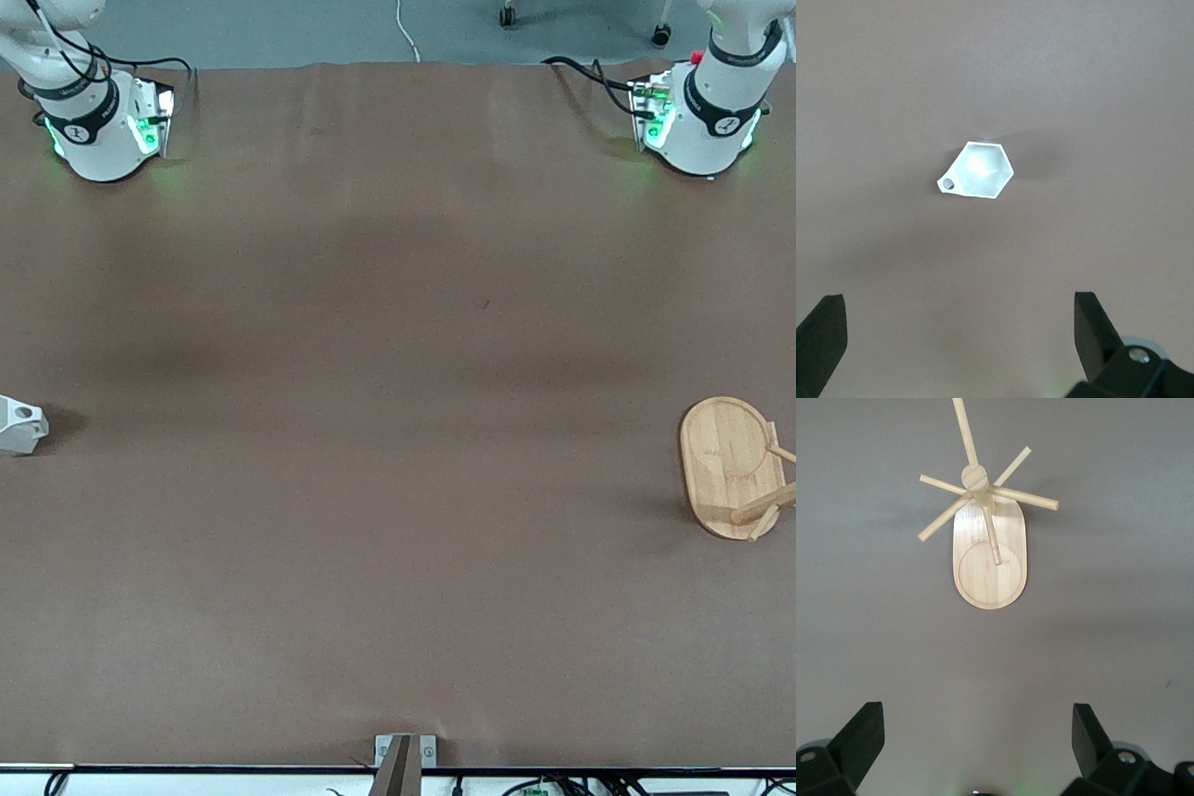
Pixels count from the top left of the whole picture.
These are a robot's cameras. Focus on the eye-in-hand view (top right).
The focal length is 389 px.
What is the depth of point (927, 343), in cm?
69.3
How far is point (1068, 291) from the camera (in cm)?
66.3
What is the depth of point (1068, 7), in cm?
58.5
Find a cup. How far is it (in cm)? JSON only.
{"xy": [982, 172], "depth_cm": 61.0}
